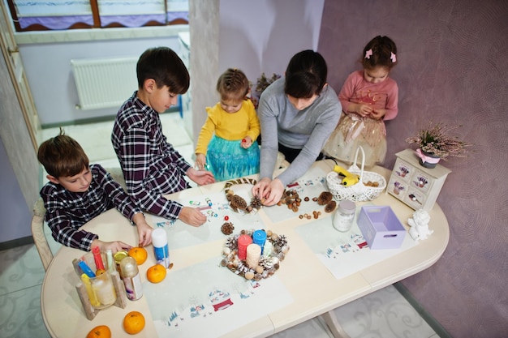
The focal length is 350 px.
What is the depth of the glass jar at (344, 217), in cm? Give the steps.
Endpoints: (348, 199), (340, 232)
Real size: about 13.2 cm
Apparent size = sqrt((348 - 340)^2 + (232 - 199)^2) = 34 px
Distance from the camera = focal length * real size / apparent size = 350 * 13.2 / 34 = 135.9 cm
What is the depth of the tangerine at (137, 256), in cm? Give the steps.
Endpoints: (128, 255), (147, 255)
Real size: about 6.8 cm
Apparent size = 147 - 128 = 19 px
Distance from the camera = focal length * real size / apparent size = 350 * 6.8 / 19 = 125.3 cm
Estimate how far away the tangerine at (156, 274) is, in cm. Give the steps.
Endpoints: (146, 273), (166, 273)
Real size: about 6.7 cm
Apparent size = 166 - 146 = 20 px
Distance from the camera = focal length * real size / apparent size = 350 * 6.7 / 20 = 117.2 cm
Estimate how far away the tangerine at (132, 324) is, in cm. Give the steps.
Endpoints: (133, 311), (133, 334)
Real size: about 6.8 cm
Apparent size = 334 - 311 = 23 px
Distance from the camera = focal length * real size / apparent size = 350 * 6.8 / 23 = 103.5 cm
